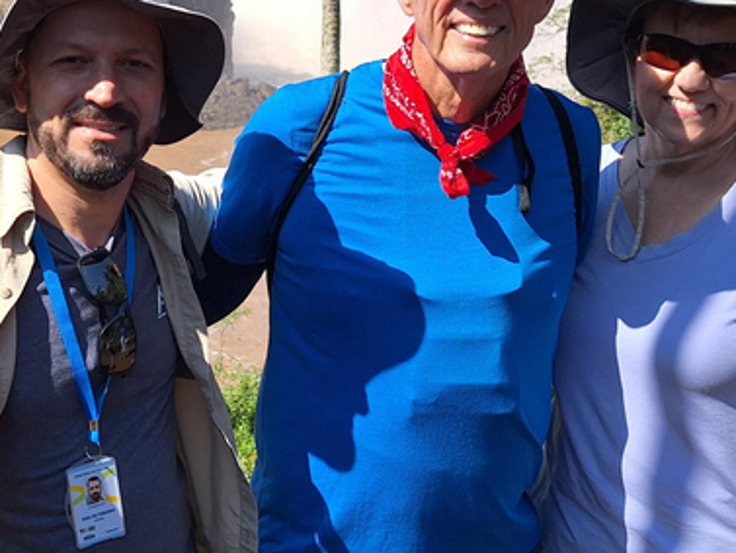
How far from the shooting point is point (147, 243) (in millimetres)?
1876

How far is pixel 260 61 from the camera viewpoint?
189 feet

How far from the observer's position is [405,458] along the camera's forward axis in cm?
183

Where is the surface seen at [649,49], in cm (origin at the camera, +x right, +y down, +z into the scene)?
(48, -39, 189)

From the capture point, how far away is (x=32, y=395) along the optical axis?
1672 mm

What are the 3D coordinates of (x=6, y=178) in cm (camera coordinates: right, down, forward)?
(-57, -15, 170)

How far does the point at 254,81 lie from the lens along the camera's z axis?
50.2m

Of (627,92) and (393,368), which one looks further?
(627,92)

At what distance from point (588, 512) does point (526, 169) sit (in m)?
0.63

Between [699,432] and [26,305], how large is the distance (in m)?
1.11

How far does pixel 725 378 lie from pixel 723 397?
4 centimetres

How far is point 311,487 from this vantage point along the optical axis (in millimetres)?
1887

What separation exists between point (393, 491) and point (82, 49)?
0.88 meters

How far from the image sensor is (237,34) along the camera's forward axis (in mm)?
58731

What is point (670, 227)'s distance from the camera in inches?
75.1

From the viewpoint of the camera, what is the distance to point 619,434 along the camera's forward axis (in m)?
1.91

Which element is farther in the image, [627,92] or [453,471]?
[627,92]

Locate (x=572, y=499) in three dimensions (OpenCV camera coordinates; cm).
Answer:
(37, 41, 202)

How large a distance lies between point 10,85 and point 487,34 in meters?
0.82

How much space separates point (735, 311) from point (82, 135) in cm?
108
